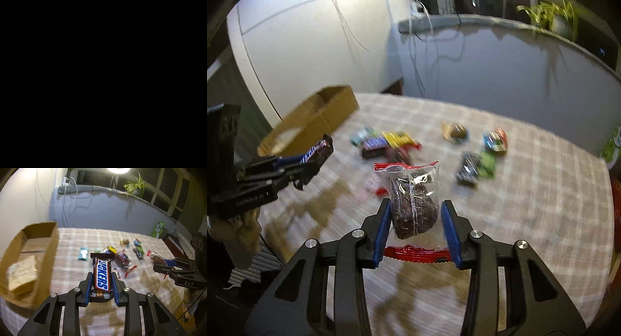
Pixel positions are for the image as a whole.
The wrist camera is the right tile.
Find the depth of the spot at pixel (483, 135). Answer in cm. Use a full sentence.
The distance between the lens and the spot at pixel (483, 135) is 24.3 centimetres.
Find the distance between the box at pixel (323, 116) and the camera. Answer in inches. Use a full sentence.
The distance from the camera to the box at pixel (323, 116) is 10.9 inches.
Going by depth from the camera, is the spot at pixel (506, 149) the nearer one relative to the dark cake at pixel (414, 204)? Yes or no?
no
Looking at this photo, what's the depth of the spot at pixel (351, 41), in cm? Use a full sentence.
The spot at pixel (351, 41) is at a depth of 44.3 centimetres.
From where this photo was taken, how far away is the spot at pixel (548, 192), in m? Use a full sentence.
The camera sees the spot at pixel (548, 192) at a depth of 0.160 metres.
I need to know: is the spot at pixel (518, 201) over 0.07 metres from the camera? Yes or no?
yes
